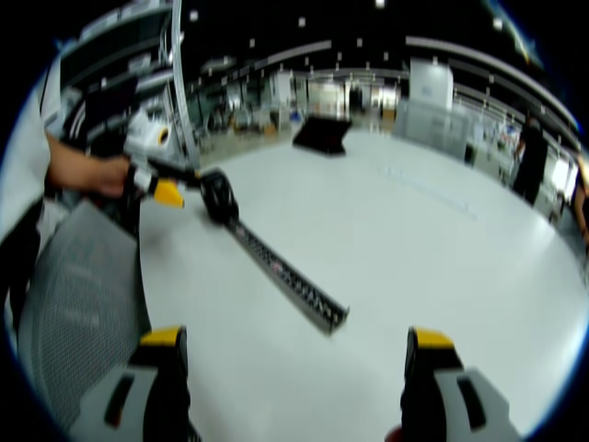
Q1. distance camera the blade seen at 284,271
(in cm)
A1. I'd say 22.6cm.

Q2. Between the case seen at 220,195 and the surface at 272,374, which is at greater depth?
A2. The case seen at 220,195.

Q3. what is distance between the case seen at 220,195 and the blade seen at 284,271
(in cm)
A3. My estimate is 17.8cm.

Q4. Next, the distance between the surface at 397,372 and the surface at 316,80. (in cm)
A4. Around 689.1cm, point to point.

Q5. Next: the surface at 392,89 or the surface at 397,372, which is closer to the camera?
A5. The surface at 397,372 is the nearer one.

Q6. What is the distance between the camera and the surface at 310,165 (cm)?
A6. 52.1cm, roughly.

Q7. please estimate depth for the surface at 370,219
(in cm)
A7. The camera is 29.9cm from the surface at 370,219.

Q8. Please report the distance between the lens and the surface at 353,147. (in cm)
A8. Somewhere near 64.7cm.

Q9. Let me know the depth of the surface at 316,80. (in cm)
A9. Its depth is about 479.1cm.

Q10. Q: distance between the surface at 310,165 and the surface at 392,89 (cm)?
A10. Roughly 595.9cm.

